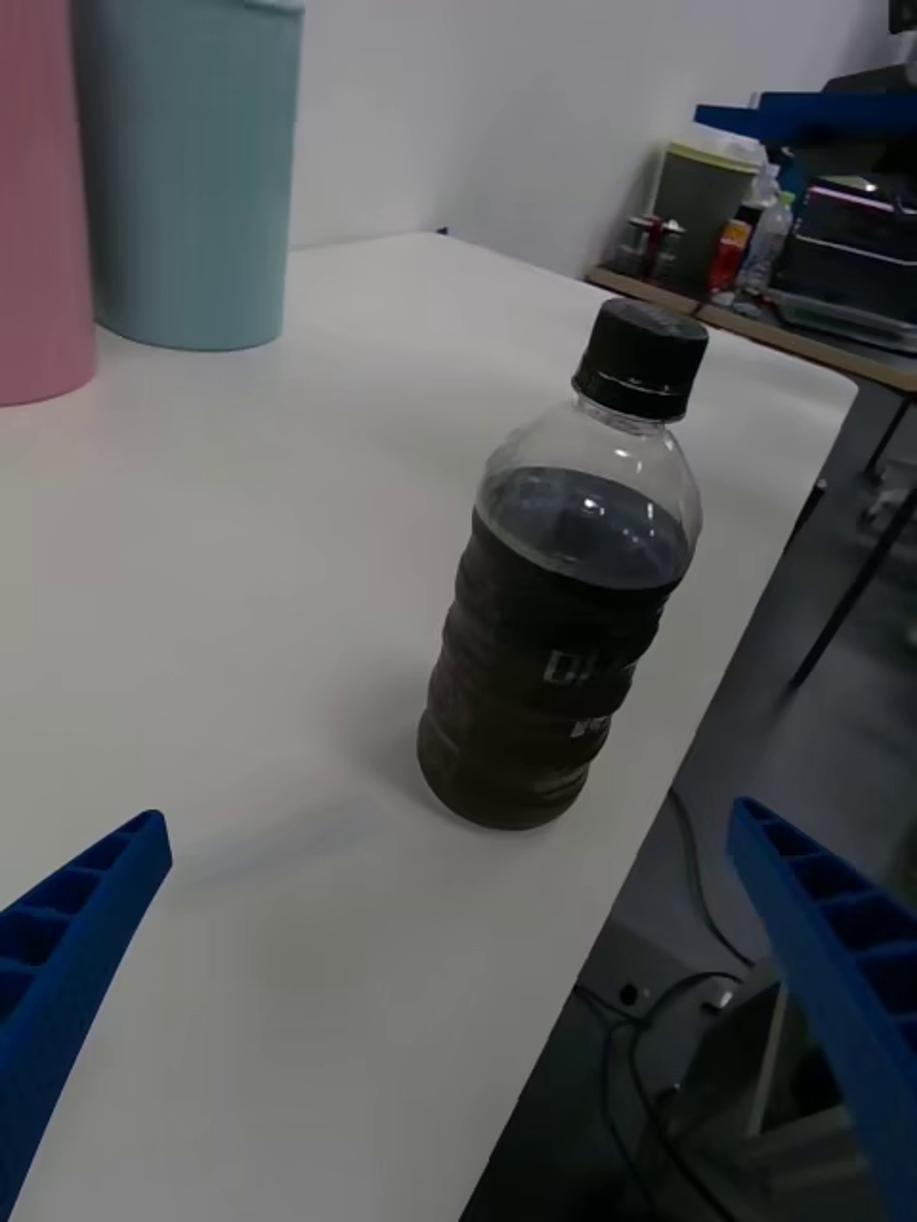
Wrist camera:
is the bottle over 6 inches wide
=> Nope.
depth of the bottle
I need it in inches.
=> 8.4 inches.
